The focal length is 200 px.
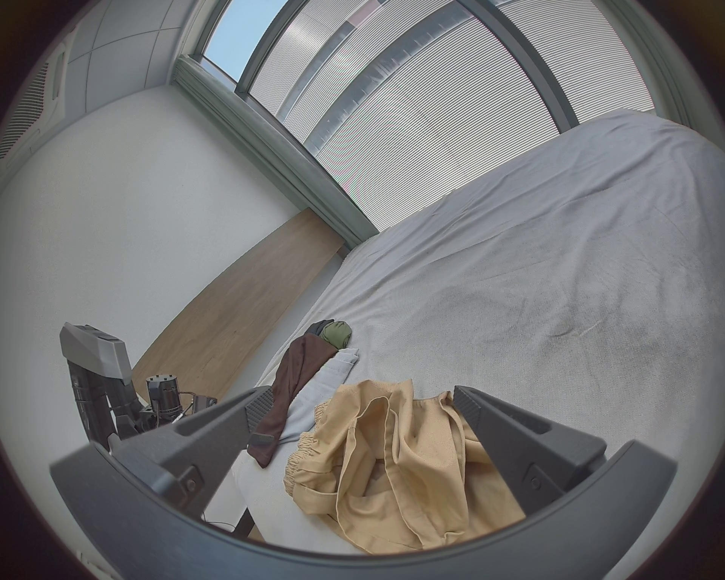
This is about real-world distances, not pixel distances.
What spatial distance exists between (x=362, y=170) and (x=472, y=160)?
67.3cm

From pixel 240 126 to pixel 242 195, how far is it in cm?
54.2

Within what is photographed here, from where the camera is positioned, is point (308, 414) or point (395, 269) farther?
point (395, 269)

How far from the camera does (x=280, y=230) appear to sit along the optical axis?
1.167m

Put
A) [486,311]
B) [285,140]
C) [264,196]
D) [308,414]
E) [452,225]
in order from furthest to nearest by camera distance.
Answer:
[264,196], [285,140], [452,225], [308,414], [486,311]

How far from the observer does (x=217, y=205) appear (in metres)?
0.978

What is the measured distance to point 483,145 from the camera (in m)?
0.800

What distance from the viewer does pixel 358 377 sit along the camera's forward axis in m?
0.412

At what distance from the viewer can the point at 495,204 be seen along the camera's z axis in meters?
0.516

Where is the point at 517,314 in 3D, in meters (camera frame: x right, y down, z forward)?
(0.237, 0.036, 0.248)

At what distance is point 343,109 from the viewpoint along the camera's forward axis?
36.44 inches

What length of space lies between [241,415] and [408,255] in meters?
0.693

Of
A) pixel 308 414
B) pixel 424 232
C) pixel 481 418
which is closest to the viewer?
pixel 481 418

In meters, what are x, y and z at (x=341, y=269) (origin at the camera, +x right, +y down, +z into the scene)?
(-0.135, -0.134, 1.266)

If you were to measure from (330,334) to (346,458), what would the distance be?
15.53 inches

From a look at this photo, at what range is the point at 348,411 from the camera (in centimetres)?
27.1

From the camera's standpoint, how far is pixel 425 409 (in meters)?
0.206

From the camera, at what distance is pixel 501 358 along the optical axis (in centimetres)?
22.6

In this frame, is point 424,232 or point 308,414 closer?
point 308,414

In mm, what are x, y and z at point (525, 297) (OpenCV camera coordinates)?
(258, 11, 255)

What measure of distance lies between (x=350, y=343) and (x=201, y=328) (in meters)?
0.729

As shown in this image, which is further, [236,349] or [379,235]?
[379,235]

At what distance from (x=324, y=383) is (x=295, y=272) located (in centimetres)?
83.6
